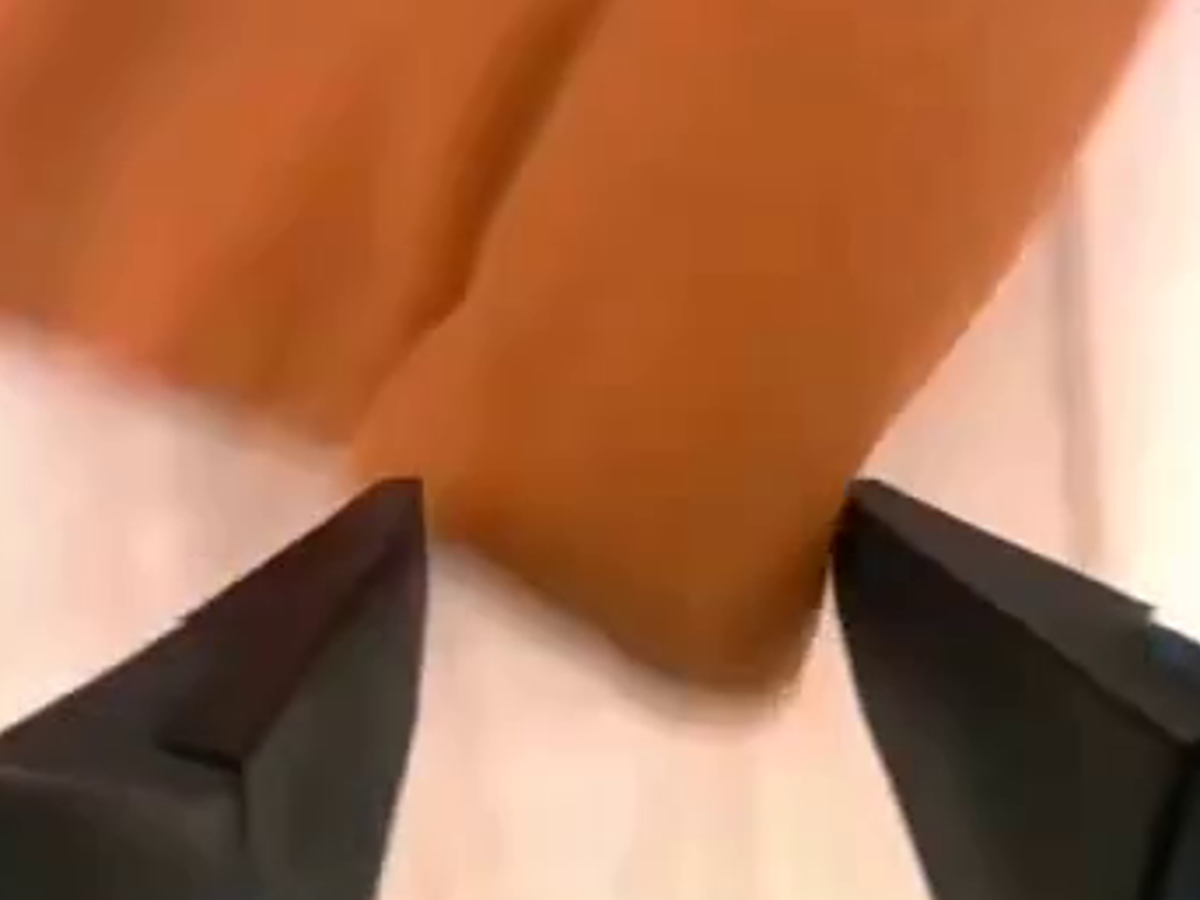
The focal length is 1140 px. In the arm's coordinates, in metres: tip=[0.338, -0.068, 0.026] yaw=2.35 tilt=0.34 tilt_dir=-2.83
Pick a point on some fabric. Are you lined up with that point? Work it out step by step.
Fabric: at (477, 75)
Going straight down, the gripper lands at: (578, 499)
Error right in the image ~ -0.012 m
Error up in the image ~ 0.052 m
Image right, in the arm's axes = (cos(yaw), sin(yaw)) = (cos(2.35), sin(2.35)) = (-0.703, 0.711)
Image up, in the arm's axes = (-sin(yaw), cos(yaw)) = (-0.711, -0.703)
Move = error right * image right + error up * image up = -0.012 * (-0.703, 0.711) + 0.052 * (-0.711, -0.703) = (-0.029, -0.045) m
New position = tip + move = (0.338, -0.068) + (-0.029, -0.045) = (0.309, -0.113) m
Distance to move = sqrt((-0.029)**2 + (-0.045)**2) = 0.054 m
Lined up (within 0.02 m)? 0.054 >= 0.02, so no
